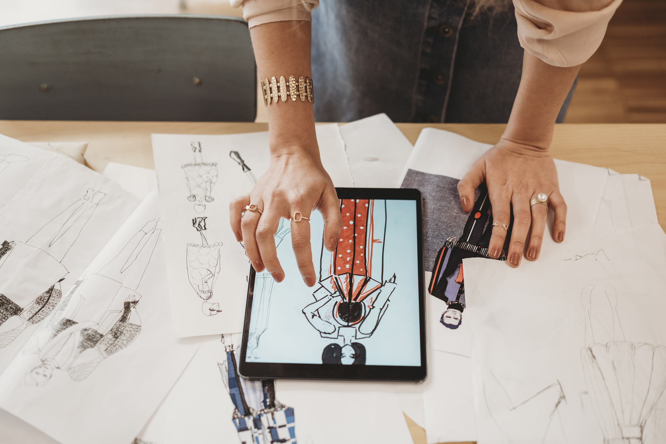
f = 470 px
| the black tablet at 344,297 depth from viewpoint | 46 centimetres |
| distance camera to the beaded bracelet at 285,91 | 52 centimetres |
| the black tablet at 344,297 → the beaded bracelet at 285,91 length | 23 centimetres |
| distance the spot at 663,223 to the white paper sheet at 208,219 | 51 centimetres |
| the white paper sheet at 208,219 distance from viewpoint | 52 centimetres |
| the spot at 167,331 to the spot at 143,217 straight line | 13 centimetres |
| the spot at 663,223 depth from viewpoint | 52 centimetres |
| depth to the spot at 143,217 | 51 centimetres |
